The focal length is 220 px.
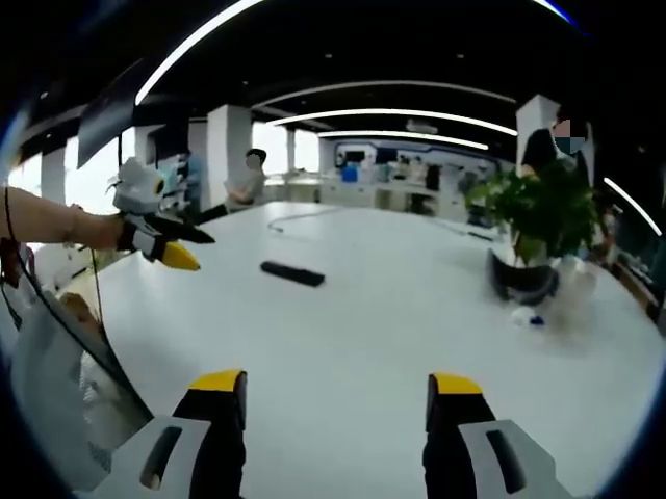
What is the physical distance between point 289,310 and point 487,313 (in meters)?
0.346

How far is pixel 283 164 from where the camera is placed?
199.69 inches

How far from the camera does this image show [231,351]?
0.252m

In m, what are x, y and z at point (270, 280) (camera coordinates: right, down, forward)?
(-0.129, 0.024, 0.427)

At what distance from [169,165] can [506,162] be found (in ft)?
21.577

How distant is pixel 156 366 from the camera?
202 mm

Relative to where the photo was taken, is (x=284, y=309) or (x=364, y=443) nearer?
(x=364, y=443)

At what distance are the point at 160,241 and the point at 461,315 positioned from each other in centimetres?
44.8

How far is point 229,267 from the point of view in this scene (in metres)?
0.476

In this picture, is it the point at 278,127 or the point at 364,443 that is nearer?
the point at 364,443

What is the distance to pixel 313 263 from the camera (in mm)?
499

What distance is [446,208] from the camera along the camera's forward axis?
2.339 metres

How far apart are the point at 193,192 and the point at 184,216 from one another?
377mm

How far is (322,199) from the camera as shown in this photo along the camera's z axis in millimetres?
2947

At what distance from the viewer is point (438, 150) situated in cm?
446.3

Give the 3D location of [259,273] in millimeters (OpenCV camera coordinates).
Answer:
(-160, 13, 451)

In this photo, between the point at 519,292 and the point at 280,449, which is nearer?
the point at 280,449
